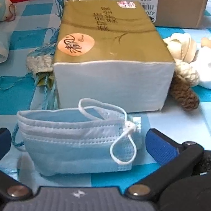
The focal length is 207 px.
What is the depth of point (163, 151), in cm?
11.1
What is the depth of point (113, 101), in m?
0.174
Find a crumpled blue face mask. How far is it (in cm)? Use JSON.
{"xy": [81, 139], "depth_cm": 12.5}
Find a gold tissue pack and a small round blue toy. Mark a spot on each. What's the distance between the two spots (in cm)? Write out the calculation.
Gold tissue pack: pixel (109, 50), depth ~ 15.6 cm
Small round blue toy: pixel (0, 9), depth ~ 32.2 cm
Gap across the image ~ 18.6 cm
Depth gap = 32.2 - 15.6 = 16.6 cm
Total distance = sqrt(gap across the image**2 + depth gap**2) = sqrt(18.6**2 + 16.6**2) = 24.9 cm
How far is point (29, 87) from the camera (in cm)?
22.0
